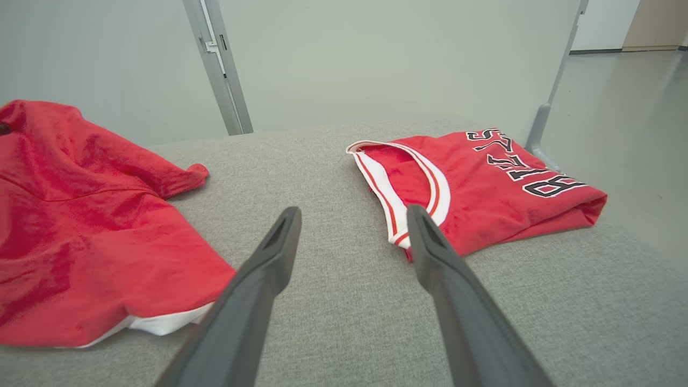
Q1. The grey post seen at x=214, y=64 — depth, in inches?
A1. 26.9 inches

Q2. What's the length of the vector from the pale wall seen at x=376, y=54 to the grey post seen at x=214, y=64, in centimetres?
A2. 42.9 centimetres

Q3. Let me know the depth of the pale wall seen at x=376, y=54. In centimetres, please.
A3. 71.7 centimetres

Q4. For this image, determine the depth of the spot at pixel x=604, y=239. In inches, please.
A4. 9.2 inches

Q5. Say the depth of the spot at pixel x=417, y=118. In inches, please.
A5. 19.3 inches

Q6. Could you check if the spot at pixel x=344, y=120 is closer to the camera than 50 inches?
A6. Yes

